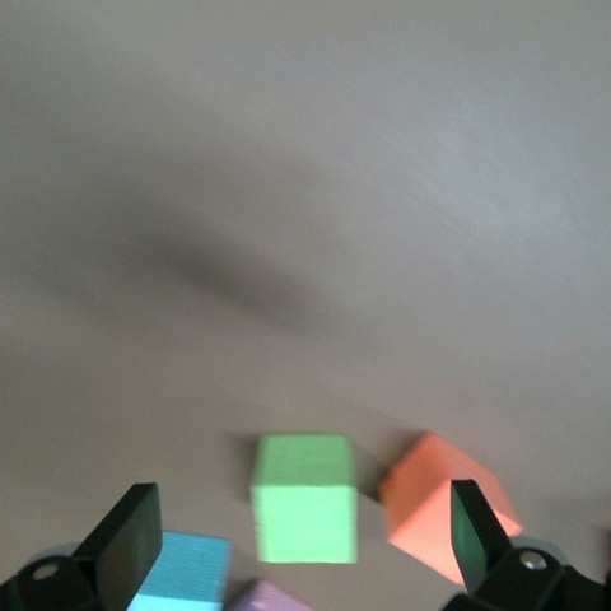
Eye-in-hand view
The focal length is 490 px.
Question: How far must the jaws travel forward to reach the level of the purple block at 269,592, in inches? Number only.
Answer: 8.0

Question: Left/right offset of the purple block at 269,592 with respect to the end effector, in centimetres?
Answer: 4.3 to the left

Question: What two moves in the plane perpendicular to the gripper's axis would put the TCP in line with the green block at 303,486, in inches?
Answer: 0.4 to the left, 2.6 down

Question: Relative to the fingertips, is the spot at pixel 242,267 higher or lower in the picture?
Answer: Higher.

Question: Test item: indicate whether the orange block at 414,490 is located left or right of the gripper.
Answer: right

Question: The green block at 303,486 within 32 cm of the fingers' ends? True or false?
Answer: True.

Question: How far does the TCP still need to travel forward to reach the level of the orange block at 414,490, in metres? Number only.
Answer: 0.151

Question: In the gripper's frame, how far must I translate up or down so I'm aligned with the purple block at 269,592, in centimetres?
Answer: 19.1 down

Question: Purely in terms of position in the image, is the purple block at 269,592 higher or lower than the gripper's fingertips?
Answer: Lower.

